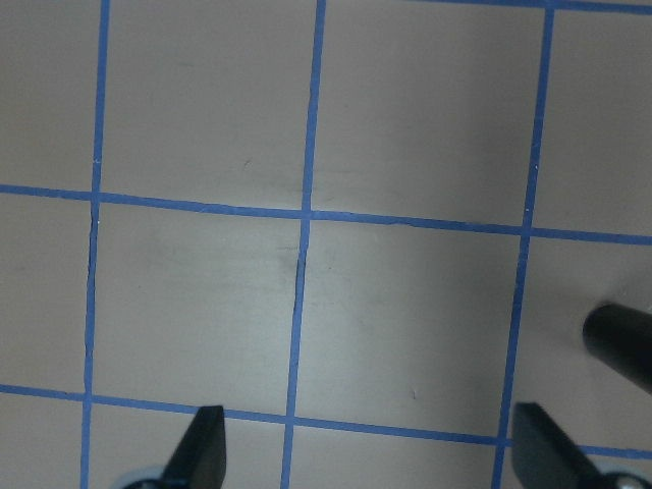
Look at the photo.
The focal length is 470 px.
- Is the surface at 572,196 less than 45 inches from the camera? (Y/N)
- Y
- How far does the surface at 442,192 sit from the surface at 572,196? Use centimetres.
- Roughly 13.7 centimetres.
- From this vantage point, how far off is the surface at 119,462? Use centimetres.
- 55.6 centimetres from the camera.
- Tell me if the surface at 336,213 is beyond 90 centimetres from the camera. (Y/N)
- N
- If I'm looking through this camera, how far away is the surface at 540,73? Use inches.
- Maybe 19.5 inches.
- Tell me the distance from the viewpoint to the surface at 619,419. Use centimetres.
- Depth: 52.0 centimetres.
